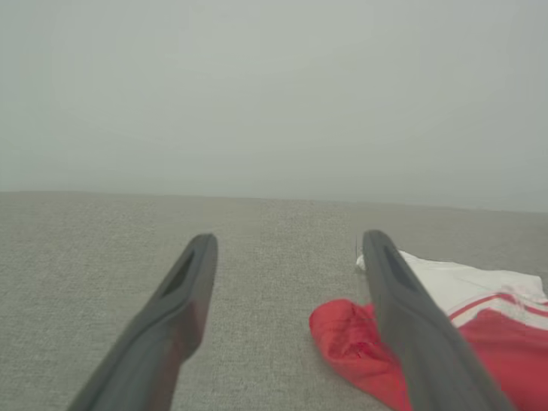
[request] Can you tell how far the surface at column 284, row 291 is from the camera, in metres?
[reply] 0.278m
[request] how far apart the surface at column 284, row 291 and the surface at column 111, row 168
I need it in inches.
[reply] 16.8in
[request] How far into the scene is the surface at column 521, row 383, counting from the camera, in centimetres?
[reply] 18.7cm
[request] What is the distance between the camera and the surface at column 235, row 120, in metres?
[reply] 0.557m
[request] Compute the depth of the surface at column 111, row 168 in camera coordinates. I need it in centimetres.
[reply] 59.4cm
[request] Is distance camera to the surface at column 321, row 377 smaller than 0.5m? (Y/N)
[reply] Y
